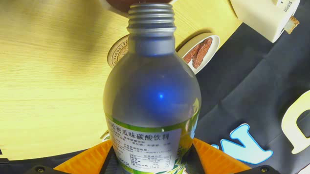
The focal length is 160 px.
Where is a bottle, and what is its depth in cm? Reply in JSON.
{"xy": [152, 90], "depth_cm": 8.0}
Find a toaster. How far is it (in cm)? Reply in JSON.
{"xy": [264, 4], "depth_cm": 28.2}
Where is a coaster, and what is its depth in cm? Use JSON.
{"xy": [118, 50], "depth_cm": 28.1}
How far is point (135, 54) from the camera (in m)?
0.089
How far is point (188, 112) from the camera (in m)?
0.087
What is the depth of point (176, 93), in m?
0.083
